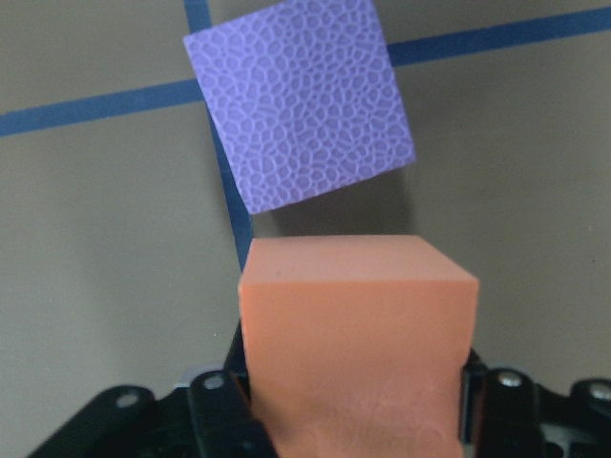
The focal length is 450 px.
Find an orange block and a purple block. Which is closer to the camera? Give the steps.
Orange block: pixel (357, 322), depth: about 11.4 cm
Purple block: pixel (296, 75), depth: about 13.8 cm
Depths: 11.4 < 13.8
Closer: orange block
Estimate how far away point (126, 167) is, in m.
0.206
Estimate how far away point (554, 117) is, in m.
0.207
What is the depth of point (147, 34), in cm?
19.3
